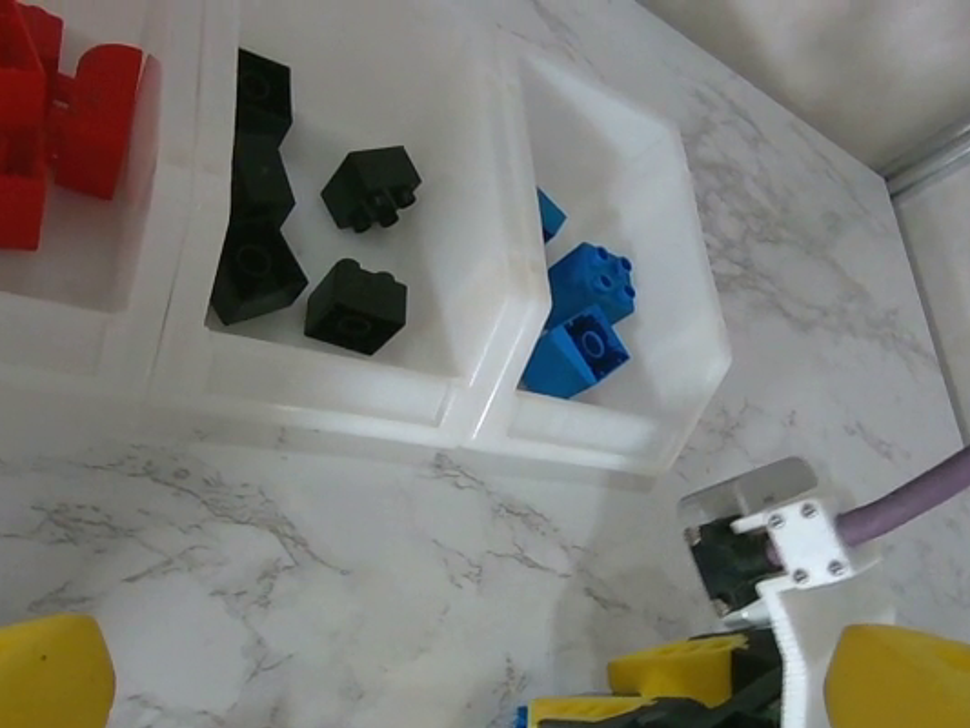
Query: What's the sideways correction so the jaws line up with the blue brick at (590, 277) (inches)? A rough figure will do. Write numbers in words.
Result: Right by two inches
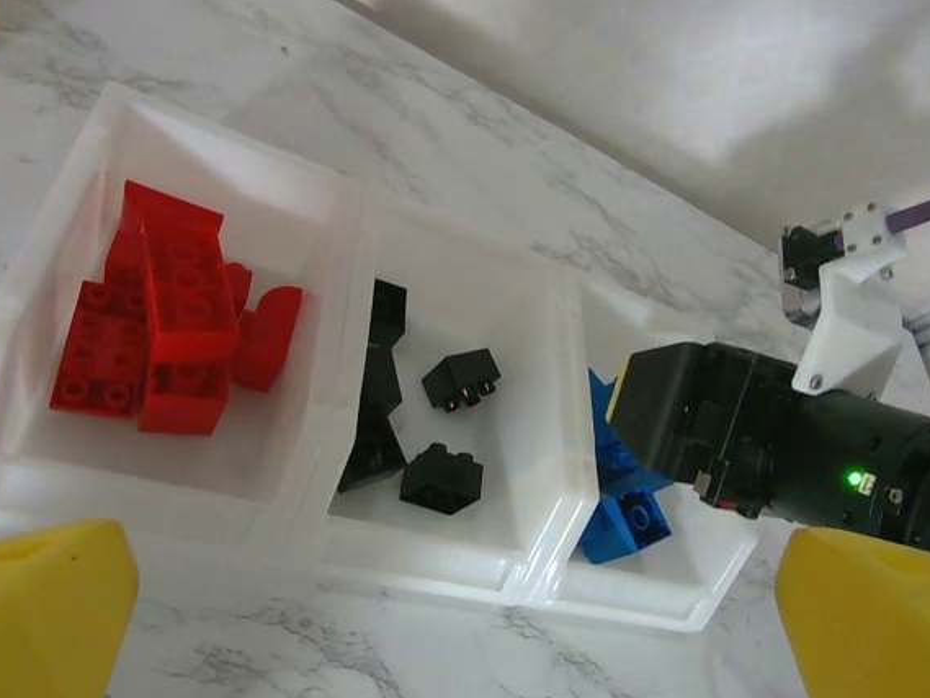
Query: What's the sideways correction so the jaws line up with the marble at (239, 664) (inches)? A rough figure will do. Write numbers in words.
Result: Left by four inches
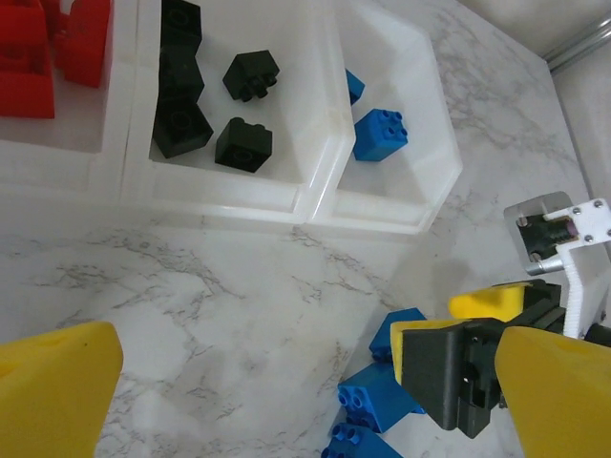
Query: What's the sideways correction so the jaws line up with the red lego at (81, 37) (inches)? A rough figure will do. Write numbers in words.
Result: Left by five inches
